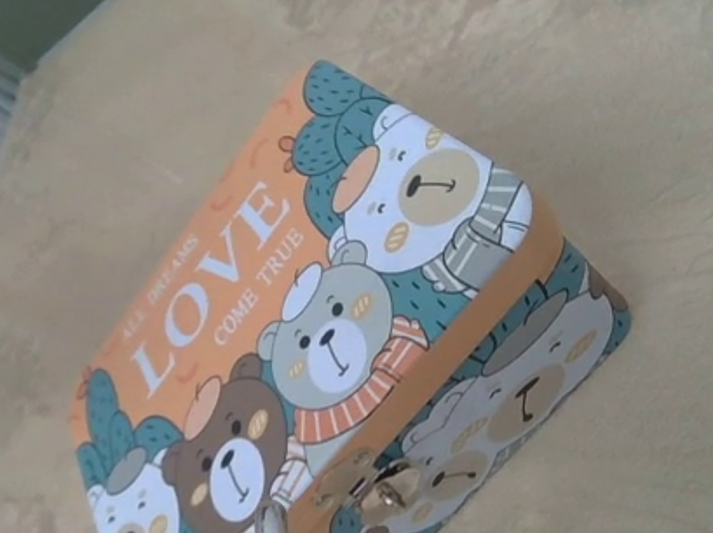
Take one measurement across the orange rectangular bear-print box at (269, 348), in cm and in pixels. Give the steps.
Actual size ≈ 14.0 cm
Edge pixels: (170, 253), (447, 517)
Size in the image = sqrt((447 - 170)^2 + (517 - 253)^2) = 383 px
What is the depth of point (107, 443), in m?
0.26
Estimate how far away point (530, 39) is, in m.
0.27
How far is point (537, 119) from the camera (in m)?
0.26
